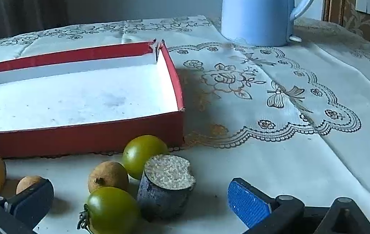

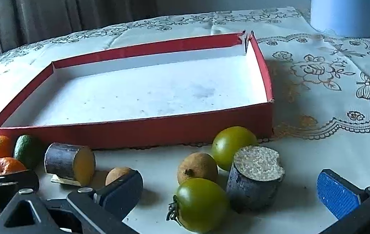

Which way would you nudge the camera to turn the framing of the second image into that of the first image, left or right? right
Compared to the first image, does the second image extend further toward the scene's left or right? left
